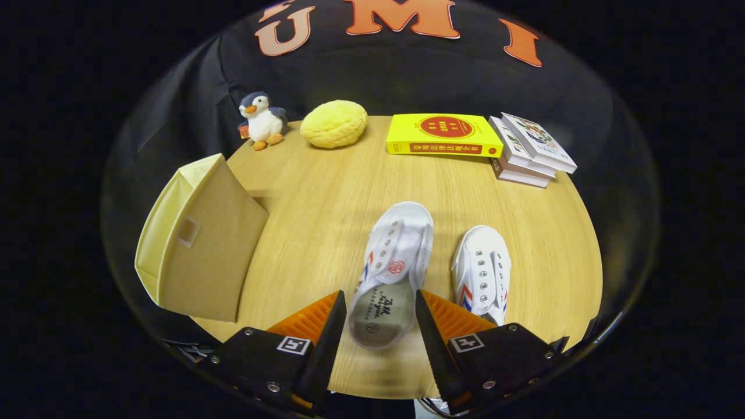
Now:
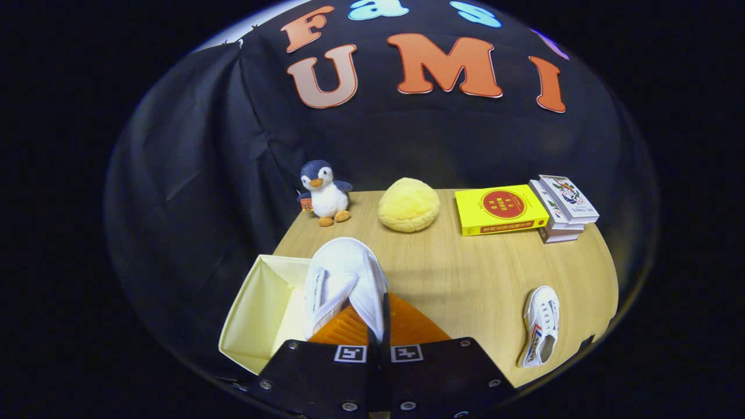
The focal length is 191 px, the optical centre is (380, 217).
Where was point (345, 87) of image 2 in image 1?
[299, 36]
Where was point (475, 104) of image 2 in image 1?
[429, 43]
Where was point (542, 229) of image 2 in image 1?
[495, 161]
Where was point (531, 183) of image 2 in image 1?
[490, 118]
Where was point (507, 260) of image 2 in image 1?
[439, 185]
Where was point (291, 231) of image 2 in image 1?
[232, 158]
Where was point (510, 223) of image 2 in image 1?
[448, 143]
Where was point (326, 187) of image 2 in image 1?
[260, 113]
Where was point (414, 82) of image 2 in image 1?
[363, 25]
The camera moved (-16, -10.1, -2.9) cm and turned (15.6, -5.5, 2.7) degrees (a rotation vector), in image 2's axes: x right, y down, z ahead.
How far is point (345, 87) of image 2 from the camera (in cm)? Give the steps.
Match in image 1: (299, 36)
Lens distortion: too large to triangulate
Depth ≈ 54.7 cm
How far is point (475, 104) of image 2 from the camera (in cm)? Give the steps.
Match in image 1: (429, 43)
Lens distortion: too large to triangulate
Depth ≈ 47.6 cm
